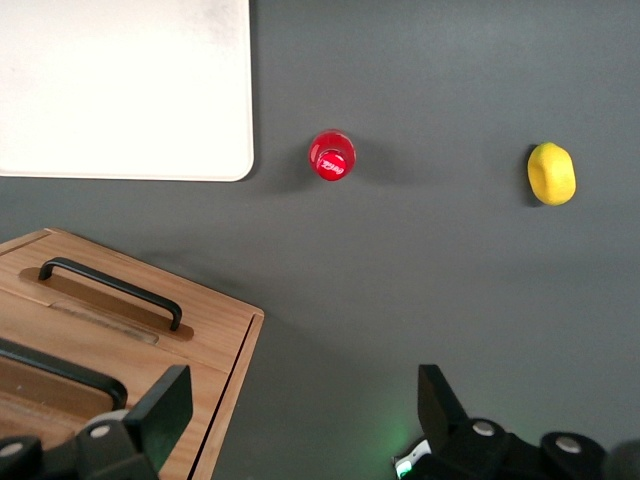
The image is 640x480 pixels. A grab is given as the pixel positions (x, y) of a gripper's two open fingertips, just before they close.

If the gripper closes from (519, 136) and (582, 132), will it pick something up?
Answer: No

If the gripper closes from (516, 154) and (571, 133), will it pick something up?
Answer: No

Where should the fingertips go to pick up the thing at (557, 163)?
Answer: [[517, 174], [577, 171]]

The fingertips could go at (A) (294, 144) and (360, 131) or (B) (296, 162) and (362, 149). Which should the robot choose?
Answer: B

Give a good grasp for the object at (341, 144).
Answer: [[302, 162], [355, 148]]

